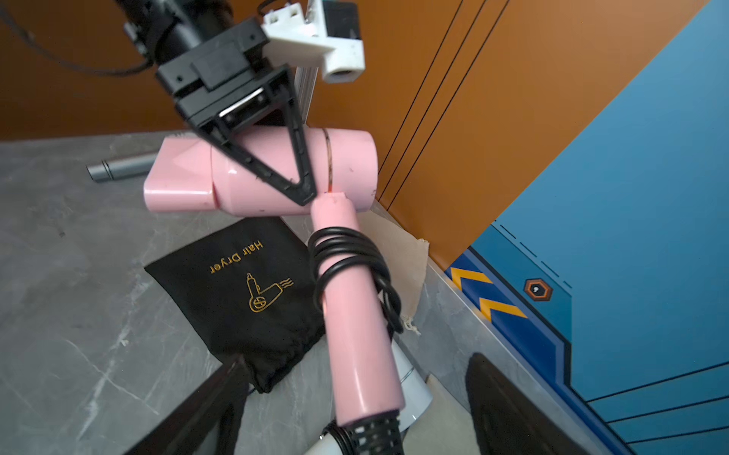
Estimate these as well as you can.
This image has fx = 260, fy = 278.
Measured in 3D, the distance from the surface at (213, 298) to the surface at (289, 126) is 31.2 cm.
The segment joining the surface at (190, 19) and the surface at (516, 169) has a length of 48.5 cm.
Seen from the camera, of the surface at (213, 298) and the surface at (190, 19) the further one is the surface at (213, 298).
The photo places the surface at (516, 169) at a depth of 45.1 cm.
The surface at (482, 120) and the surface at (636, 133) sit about 20.2 cm from each other.
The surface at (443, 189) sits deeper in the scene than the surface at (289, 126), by 40.2 cm.
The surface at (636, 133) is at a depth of 34.1 cm.
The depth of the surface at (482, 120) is 46.7 cm.
